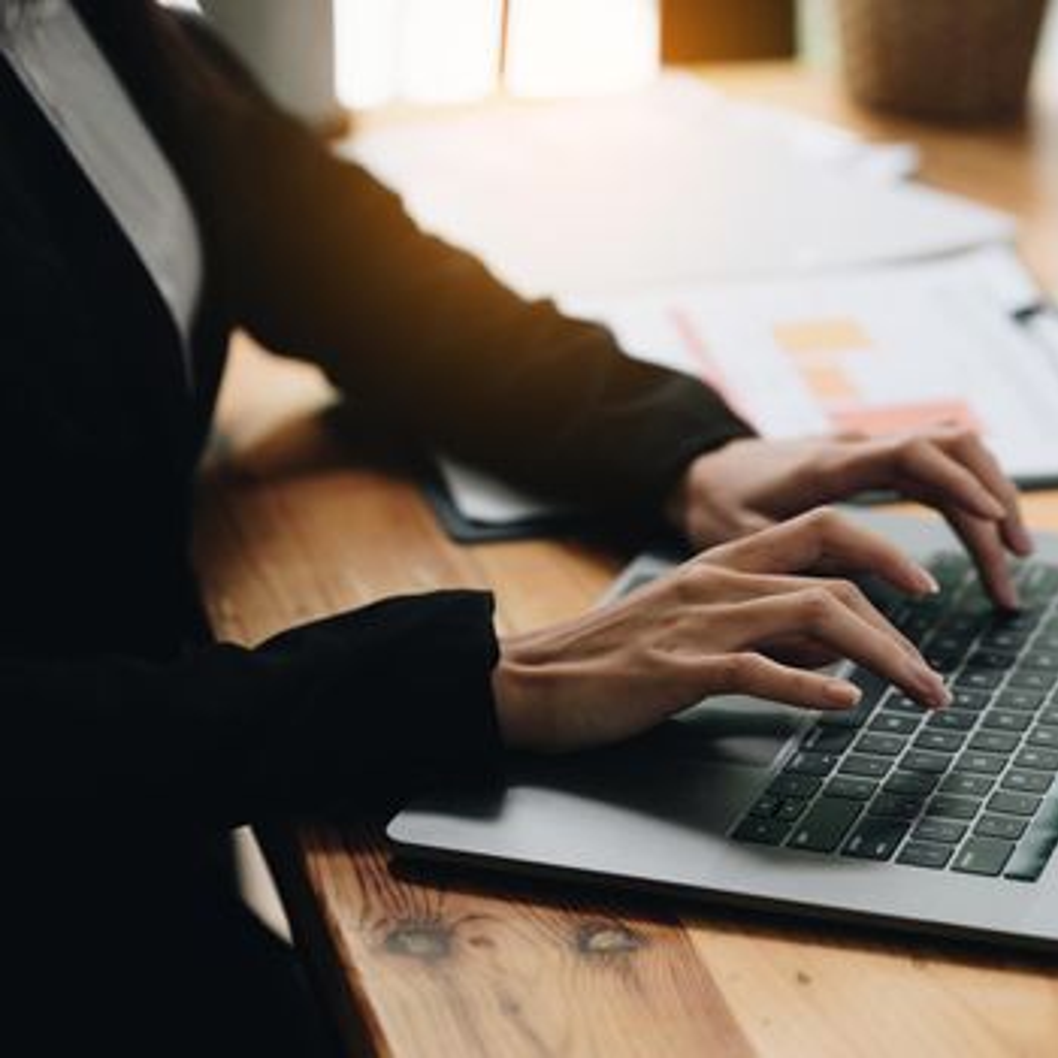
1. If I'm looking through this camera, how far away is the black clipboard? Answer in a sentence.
The black clipboard lies at roughly 1.20 meters from the camera.
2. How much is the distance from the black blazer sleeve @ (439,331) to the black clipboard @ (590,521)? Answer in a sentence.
Going straight from the black blazer sleeve @ (439,331) to the black clipboard @ (590,521) covers 0.12 meters.
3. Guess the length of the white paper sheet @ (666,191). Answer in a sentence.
The true length of the white paper sheet @ (666,191), not its pixel size, is 0.32 meters.
